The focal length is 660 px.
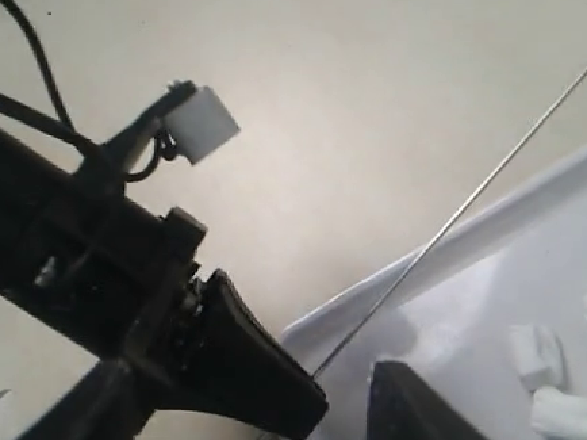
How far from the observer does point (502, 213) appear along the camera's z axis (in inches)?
13.56

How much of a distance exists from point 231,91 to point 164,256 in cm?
25.5

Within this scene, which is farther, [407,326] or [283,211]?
[283,211]

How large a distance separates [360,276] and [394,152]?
0.08 m

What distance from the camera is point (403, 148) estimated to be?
0.39 metres

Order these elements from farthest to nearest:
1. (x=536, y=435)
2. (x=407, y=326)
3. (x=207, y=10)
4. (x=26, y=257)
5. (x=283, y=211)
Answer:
(x=207, y=10) → (x=283, y=211) → (x=407, y=326) → (x=536, y=435) → (x=26, y=257)

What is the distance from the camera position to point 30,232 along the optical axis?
0.21m

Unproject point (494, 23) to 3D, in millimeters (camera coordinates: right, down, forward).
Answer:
(116, -114, 400)

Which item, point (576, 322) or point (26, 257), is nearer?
point (26, 257)

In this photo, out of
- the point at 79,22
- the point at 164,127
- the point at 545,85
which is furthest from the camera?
the point at 79,22

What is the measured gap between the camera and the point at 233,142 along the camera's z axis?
0.44 m

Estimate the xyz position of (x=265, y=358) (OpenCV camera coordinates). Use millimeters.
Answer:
(-10, 50, 240)

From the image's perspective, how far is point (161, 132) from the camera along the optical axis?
0.24m

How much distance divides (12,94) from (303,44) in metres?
0.27

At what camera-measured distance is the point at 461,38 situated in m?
0.41

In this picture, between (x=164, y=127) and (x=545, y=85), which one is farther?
(x=545, y=85)

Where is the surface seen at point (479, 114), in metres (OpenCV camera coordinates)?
(0.103, -0.058, 0.379)

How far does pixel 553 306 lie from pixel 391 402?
0.24 meters

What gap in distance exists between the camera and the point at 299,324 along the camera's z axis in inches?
14.26

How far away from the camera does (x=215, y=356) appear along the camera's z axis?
233mm

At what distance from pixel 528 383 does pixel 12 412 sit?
1.020 ft

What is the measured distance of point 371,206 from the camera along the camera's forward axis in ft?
1.25

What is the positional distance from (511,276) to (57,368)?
280 mm
